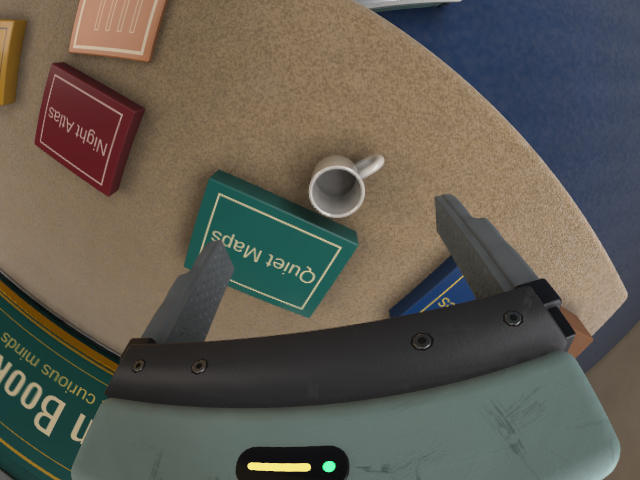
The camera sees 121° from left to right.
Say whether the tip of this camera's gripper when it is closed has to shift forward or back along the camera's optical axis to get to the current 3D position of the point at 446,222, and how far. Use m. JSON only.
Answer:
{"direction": "back", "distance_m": 0.026}

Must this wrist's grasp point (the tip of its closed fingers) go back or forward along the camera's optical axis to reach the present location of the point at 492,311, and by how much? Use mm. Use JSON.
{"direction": "back", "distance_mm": 96}

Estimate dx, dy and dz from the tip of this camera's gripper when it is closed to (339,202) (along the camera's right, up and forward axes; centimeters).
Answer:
(2.2, 4.7, 24.2)

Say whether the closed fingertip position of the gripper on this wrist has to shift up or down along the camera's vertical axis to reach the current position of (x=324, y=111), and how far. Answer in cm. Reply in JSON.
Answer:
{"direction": "up", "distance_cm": 16.0}

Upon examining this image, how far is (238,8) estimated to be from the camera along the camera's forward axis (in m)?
0.289

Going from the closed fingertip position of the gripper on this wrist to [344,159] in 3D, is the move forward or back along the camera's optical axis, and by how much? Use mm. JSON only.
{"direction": "forward", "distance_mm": 217}

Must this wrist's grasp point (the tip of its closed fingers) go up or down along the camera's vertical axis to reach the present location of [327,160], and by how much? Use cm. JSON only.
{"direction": "up", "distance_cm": 9.6}

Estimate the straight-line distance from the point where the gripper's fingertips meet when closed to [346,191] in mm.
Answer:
264

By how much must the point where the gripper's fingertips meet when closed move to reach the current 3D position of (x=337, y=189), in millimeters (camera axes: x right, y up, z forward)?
(20, 66, 253)

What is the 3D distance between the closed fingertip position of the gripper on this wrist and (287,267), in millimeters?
286

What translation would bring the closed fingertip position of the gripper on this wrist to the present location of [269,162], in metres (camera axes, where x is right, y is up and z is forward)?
(-0.072, 0.102, 0.242)

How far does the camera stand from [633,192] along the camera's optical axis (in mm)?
1265

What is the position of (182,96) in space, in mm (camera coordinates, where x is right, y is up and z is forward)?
(-185, 193, 347)

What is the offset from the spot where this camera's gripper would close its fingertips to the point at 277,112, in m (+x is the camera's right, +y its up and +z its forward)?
(-0.058, 0.160, 0.208)

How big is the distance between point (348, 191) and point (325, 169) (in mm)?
79

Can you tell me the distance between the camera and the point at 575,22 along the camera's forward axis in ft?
2.766

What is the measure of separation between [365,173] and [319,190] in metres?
0.081

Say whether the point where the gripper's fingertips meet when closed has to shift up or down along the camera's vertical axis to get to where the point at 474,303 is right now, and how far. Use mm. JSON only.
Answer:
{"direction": "down", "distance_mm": 17}

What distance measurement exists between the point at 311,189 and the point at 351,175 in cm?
7.4

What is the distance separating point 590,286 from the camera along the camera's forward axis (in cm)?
49.8
